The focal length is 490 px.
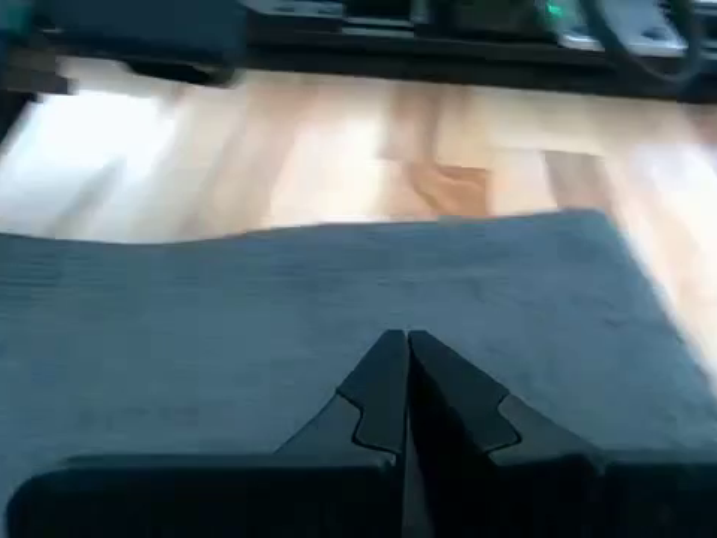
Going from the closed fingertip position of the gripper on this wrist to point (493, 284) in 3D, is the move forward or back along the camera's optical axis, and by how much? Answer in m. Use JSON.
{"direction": "forward", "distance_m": 0.028}

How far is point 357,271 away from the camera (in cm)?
13.8

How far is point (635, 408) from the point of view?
11.5cm

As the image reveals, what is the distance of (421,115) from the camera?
0.21 m

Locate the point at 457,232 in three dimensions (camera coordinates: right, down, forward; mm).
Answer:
(30, -11, 149)

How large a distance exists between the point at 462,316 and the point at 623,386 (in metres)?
0.04

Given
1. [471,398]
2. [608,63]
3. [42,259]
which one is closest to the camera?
[471,398]

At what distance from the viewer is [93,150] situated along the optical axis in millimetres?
194

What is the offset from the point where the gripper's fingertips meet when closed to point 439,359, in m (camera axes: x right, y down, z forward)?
(0.003, -0.003, -0.023)

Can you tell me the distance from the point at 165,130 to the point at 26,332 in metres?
0.11

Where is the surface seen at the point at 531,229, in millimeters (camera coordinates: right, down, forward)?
(54, -12, 152)

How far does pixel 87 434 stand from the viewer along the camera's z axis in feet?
0.35

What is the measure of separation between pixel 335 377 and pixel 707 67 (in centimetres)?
21.3

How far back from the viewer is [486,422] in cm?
6.5

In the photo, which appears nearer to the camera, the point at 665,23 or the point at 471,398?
the point at 471,398

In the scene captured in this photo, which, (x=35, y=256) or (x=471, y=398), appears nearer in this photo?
(x=471, y=398)

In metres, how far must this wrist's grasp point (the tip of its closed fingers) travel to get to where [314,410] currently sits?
0.03

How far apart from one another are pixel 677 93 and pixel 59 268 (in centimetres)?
25.5

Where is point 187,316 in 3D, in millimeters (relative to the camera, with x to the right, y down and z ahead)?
(-45, 12, 128)

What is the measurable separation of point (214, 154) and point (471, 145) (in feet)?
0.34

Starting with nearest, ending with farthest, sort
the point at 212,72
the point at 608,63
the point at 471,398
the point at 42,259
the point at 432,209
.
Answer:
the point at 471,398, the point at 212,72, the point at 42,259, the point at 432,209, the point at 608,63

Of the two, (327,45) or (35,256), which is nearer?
(35,256)

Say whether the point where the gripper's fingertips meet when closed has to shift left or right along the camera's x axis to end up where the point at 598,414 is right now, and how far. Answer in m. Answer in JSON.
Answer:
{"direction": "right", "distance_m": 0.045}

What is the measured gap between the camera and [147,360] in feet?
0.39

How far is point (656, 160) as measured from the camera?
0.623 ft

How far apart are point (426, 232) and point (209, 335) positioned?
6.9cm

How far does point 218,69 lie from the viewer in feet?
0.36
